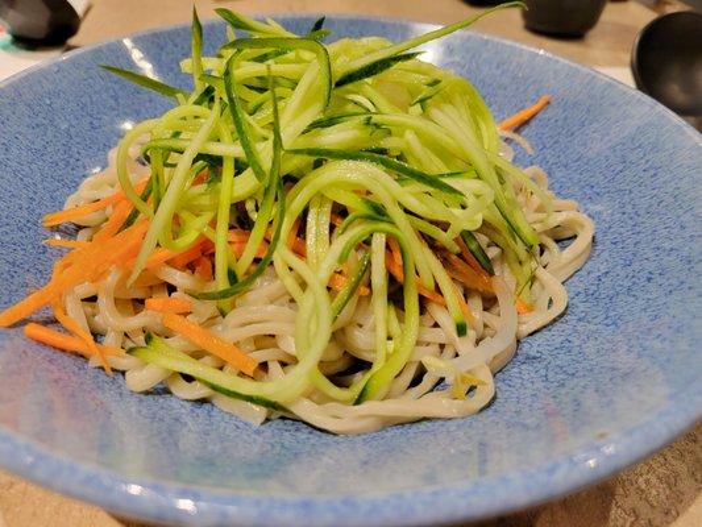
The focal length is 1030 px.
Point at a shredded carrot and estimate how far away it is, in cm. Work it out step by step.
Pixel: (87, 207)
Edge pixels: (42, 223), (145, 186)
Size in the image = √((145 - 42)² + (223 - 186)²) = 109 px
True size ≈ 3.7 cm
Depth = focal length × true size / size in the image = 1030 × 3.7 / 109 = 35.0 cm
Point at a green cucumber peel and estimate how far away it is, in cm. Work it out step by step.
Pixel: (278, 219)
Edge pixels: (233, 295), (273, 92)
Size in the image = √((273 - 233)² + (295 - 92)²) = 207 px
True size ≈ 6.1 cm
Depth = focal length × true size / size in the image = 1030 × 6.1 / 207 = 30.4 cm
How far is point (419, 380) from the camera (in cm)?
33.1
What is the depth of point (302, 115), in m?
0.32
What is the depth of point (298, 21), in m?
0.46
